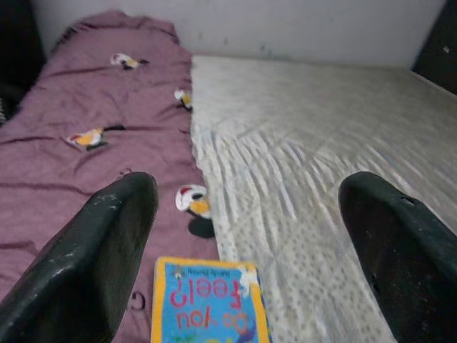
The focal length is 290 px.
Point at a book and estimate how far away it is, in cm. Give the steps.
Pixel: (206, 304)
Edges: (153, 300), (261, 300)
Apparent size = 261 - 153 = 108 px
True size ≈ 15.8 cm
Depth = focal length · true size / apparent size = 290 · 15.8 / 108 = 42.4 cm
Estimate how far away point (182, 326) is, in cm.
37.2
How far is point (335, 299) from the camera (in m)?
0.462
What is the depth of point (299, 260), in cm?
51.1
